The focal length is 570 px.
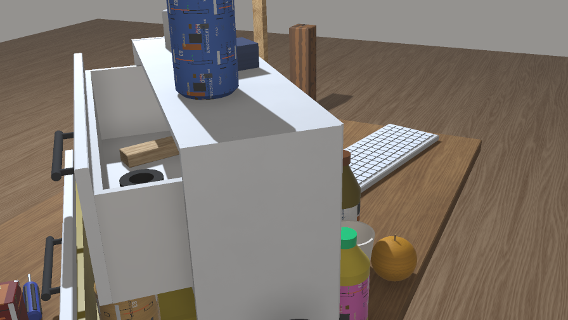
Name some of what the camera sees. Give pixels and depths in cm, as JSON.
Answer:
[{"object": "block", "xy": [148, 152], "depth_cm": 82.7}, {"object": "screwdriver", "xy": [32, 300], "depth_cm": 77.7}]

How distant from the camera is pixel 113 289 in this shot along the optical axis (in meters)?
0.538

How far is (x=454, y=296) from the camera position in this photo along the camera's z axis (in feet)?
5.956

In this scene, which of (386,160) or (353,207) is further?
(386,160)

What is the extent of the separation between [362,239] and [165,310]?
0.287 m

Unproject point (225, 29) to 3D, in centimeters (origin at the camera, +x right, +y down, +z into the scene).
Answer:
(-6.0, -13.4, 58.9)

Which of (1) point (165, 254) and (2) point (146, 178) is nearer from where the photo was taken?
(1) point (165, 254)

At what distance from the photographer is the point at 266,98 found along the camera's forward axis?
0.614m

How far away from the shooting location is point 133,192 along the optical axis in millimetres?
507

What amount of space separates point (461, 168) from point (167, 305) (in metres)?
0.683

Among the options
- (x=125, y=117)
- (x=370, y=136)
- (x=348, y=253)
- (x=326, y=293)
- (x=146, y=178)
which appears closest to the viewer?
(x=326, y=293)

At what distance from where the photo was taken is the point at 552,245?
6.795 feet

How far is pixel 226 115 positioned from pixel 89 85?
32.9 centimetres

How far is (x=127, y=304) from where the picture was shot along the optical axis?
0.641m

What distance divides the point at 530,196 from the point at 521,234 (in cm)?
33.5

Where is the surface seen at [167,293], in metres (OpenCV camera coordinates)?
(-0.164, 0.187, 0.800)

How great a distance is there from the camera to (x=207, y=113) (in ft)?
1.879

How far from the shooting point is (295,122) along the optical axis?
0.542 m
